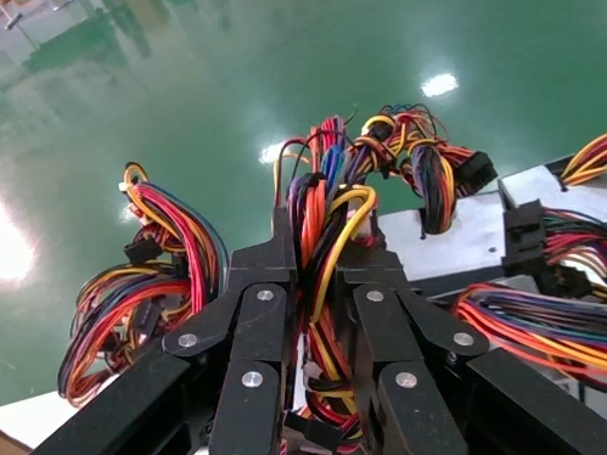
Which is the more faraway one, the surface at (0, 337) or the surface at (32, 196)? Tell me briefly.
the surface at (32, 196)
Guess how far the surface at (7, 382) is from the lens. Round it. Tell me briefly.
Roughly 6 ft.
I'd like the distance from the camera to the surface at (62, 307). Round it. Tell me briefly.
It's 7 ft away.
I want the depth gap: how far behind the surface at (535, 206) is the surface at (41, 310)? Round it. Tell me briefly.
6 ft more distance.
